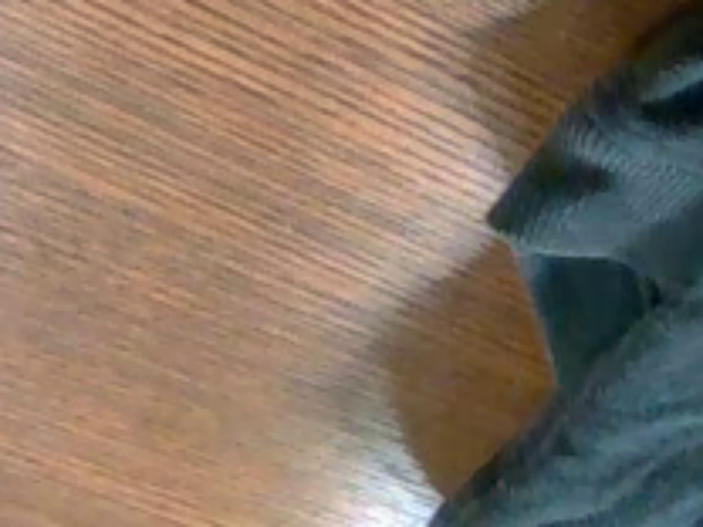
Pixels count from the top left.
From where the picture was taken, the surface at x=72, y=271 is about 17.5 centimetres away.
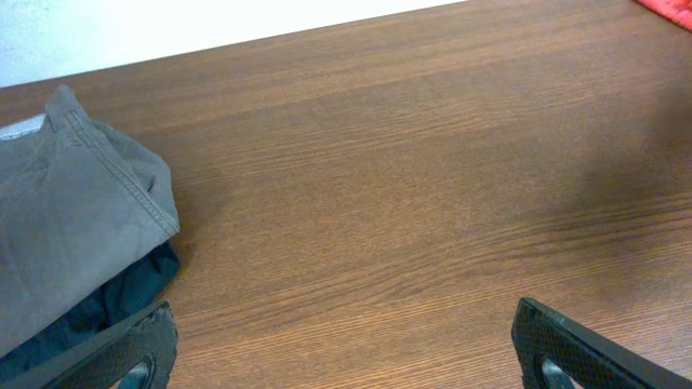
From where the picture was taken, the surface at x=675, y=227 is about 34.0 centimetres away.
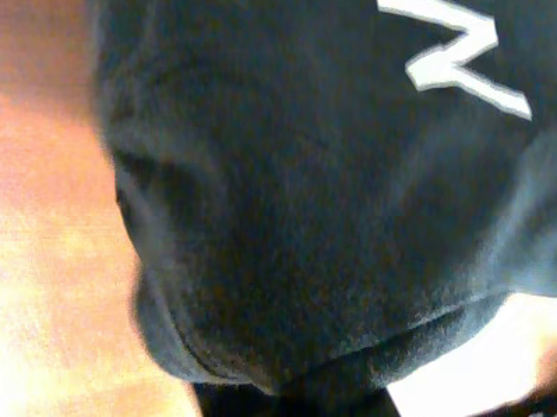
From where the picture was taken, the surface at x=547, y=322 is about 41.6 centimetres away.
